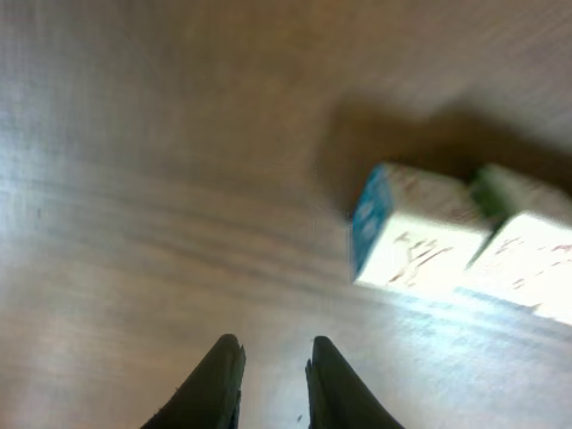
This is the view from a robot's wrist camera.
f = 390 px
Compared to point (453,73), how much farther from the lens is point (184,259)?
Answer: 5 cm
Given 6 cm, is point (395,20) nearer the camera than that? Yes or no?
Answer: no
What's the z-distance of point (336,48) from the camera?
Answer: 11 cm
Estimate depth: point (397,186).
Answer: 12 cm
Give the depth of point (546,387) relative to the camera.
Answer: 20 cm
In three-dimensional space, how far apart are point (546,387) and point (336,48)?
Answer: 20 cm
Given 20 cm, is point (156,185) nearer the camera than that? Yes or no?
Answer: yes
